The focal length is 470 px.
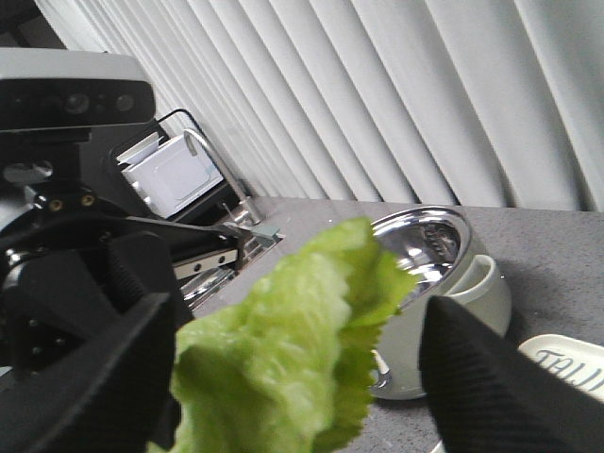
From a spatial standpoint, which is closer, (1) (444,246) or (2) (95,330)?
(2) (95,330)

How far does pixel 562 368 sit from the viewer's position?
48.9 cm

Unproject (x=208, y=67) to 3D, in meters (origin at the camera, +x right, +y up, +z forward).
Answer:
(-0.277, 0.429, 1.395)

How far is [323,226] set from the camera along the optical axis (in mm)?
1227

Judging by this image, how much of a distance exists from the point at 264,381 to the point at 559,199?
2.413 ft

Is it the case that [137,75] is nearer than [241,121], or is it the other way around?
[137,75]

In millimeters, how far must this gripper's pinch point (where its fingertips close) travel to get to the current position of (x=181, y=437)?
42

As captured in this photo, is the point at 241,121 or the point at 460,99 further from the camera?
the point at 241,121

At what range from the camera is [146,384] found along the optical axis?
3.92 inches

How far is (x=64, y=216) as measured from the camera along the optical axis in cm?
18.7

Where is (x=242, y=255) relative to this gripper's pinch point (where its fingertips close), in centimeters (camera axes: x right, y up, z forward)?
(-3.3, 0.6, 14.1)

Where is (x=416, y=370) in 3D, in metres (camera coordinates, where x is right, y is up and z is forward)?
(0.125, -0.172, 0.512)

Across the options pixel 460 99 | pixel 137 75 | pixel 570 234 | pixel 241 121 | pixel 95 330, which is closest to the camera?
pixel 95 330

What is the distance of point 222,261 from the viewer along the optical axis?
256mm

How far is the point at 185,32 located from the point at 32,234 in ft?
4.343

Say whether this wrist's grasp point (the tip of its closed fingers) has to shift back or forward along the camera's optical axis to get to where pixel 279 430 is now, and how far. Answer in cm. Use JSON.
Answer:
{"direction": "back", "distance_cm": 1.8}

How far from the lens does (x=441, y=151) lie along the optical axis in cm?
86.8

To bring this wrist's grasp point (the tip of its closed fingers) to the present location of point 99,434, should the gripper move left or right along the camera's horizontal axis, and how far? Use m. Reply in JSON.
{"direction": "left", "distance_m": 0.033}

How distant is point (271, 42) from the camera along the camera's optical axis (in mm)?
1096

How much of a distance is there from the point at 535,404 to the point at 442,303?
1.57 inches

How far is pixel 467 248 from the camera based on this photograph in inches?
20.68

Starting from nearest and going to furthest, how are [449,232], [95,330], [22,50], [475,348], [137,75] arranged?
[475,348] → [95,330] → [22,50] → [137,75] → [449,232]

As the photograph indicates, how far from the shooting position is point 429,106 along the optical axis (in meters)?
0.824

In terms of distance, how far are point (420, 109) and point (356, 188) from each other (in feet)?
1.391

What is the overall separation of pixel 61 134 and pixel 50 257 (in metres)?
0.059

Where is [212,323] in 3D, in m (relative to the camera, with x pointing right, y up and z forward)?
(-0.024, -0.031, 0.129)

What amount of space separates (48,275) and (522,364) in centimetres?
14.9
